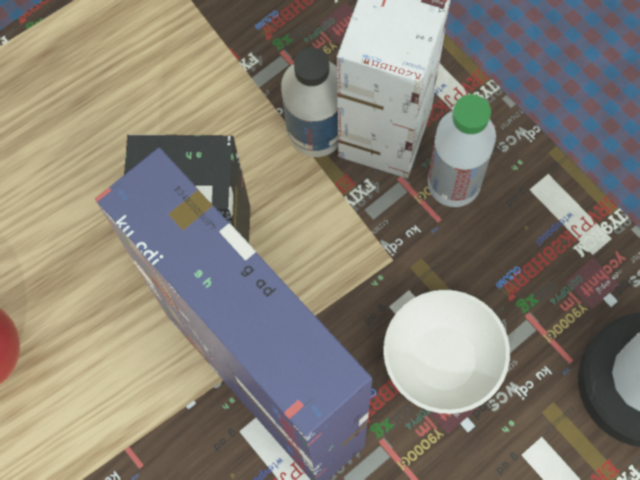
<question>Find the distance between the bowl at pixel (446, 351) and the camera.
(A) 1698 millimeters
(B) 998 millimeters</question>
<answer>B</answer>
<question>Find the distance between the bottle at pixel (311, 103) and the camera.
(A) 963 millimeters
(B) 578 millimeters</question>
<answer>A</answer>
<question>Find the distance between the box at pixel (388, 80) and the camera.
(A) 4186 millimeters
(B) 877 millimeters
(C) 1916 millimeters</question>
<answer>B</answer>
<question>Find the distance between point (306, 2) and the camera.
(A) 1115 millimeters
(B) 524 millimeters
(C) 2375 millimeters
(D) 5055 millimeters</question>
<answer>A</answer>
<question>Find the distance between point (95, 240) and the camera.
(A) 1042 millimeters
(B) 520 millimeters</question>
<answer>A</answer>
